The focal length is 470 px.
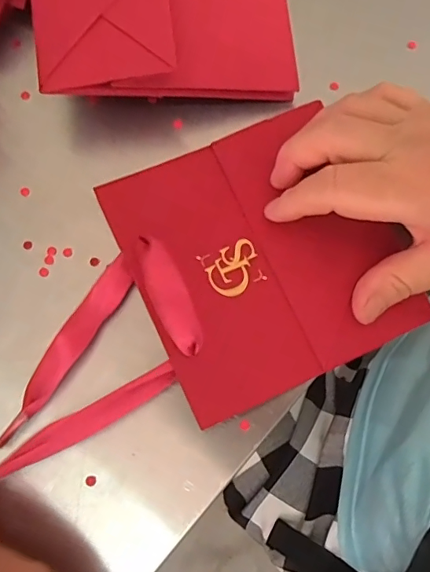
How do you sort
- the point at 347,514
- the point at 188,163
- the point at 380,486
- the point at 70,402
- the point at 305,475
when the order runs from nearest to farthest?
1. the point at 70,402
2. the point at 188,163
3. the point at 380,486
4. the point at 347,514
5. the point at 305,475

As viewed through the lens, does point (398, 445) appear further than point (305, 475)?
No

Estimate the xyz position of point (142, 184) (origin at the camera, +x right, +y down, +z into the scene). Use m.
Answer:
(-0.039, -0.055, 0.260)

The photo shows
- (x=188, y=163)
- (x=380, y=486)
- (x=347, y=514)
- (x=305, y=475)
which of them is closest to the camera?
(x=188, y=163)

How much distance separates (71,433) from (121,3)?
218 mm

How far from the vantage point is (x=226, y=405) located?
9.07 inches

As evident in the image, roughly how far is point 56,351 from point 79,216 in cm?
7.6

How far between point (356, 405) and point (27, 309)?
245 mm

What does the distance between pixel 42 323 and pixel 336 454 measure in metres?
0.242

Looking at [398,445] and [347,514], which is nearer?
[398,445]

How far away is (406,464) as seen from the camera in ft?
0.927

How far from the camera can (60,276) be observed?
0.822 ft

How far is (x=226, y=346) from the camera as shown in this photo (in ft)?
0.777

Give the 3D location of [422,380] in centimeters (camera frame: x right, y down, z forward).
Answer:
(13.2, 6.1, 29.4)

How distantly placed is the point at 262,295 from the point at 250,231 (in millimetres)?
37

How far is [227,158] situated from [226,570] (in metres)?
0.895

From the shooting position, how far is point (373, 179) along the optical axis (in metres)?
0.217

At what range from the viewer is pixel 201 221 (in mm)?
258

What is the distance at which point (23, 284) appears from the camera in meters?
0.250

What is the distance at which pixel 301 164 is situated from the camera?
0.793ft

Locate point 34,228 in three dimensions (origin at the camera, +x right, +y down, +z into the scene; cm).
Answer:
(-9.9, -3.1, 25.9)

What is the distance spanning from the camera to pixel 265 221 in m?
0.258

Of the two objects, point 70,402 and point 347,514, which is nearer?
point 70,402
